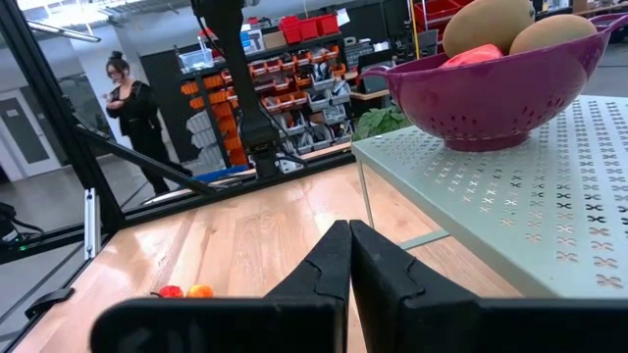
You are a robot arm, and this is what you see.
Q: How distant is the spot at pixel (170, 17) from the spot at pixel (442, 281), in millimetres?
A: 5194 millimetres
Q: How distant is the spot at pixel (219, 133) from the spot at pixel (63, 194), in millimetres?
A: 2401 millimetres
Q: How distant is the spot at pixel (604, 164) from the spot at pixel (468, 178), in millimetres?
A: 75 millimetres
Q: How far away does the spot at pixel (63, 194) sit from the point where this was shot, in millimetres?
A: 3633 millimetres
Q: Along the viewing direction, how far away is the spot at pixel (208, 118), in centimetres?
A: 265.8 centimetres
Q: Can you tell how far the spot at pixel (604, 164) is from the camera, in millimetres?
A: 187 millimetres
